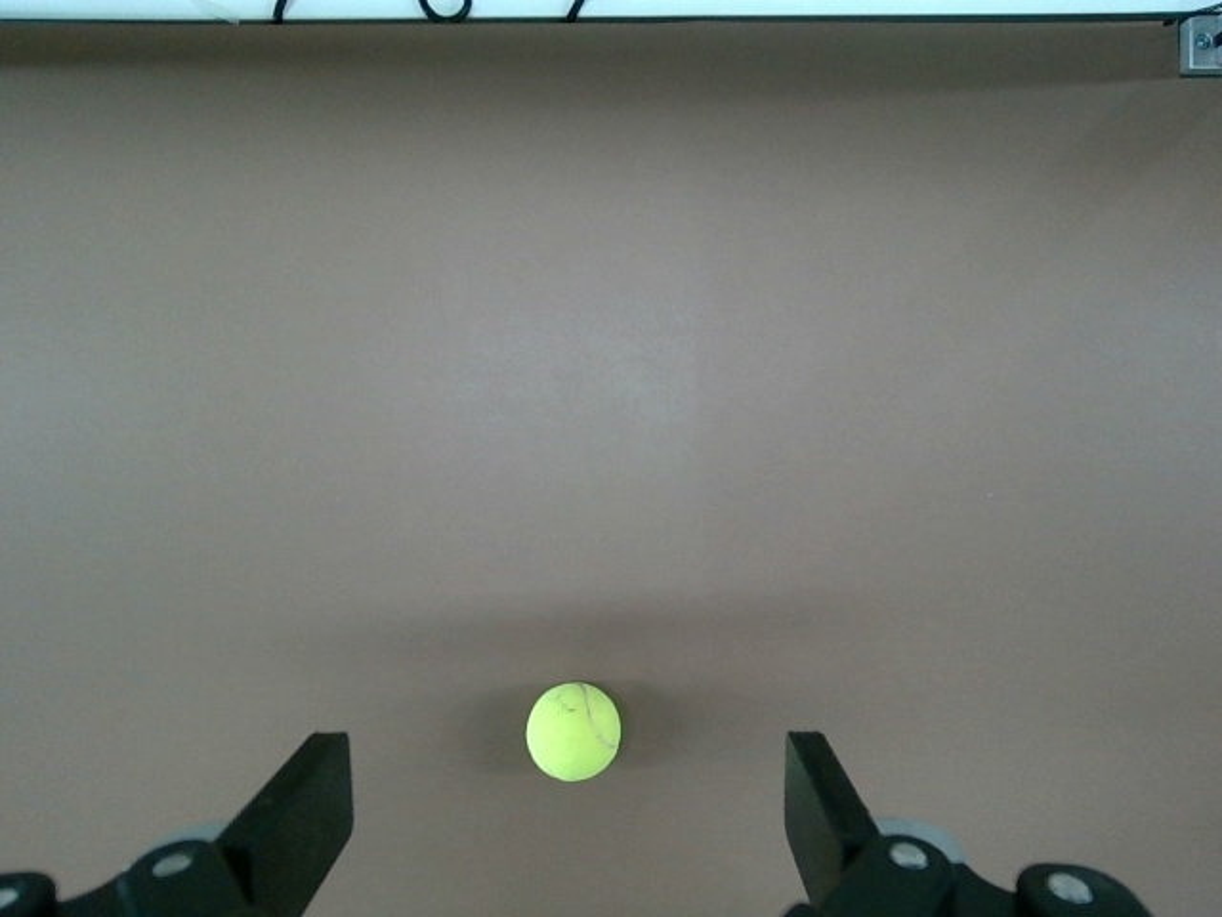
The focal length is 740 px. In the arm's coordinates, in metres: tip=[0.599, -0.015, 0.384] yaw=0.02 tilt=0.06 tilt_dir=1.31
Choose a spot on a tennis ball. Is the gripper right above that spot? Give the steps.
Tennis ball: at (575, 721)
Spot straight below the gripper: (596, 535)
Error right in the image ≈ -0.016 m
Error up in the image ≈ -0.120 m
Image right, in the arm's axes = (cos(yaw), sin(yaw)) = (cos(0.02), sin(0.02)) = (1.000, 0.020)
Image up, in the arm's axes = (-sin(yaw), cos(yaw)) = (-0.020, 1.000)
Move = error right × image right + error up × image up = -0.016 × (1.000, 0.020) + (-0.120) × (-0.020, 1.000) = (-0.014, -0.120) m
New position = tip + move = (0.599, -0.015) + (-0.014, -0.120) = (0.585, -0.135) m
Distance to move = √((-0.014)² + (-0.120)²) = 0.121 m
Lined up (within 0.02 m)? 0.121 ≥ 0.02, so no
